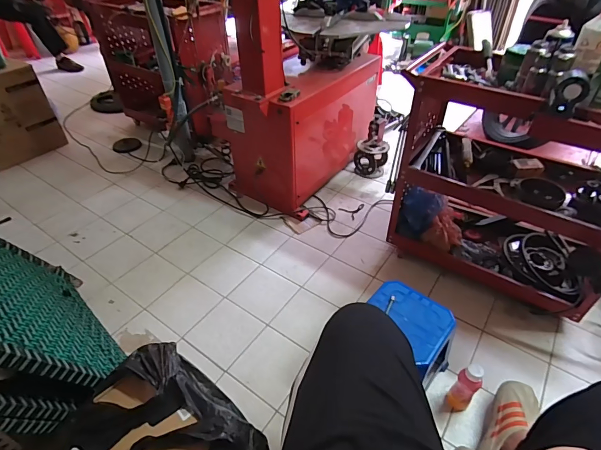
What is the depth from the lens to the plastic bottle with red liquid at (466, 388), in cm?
94.8
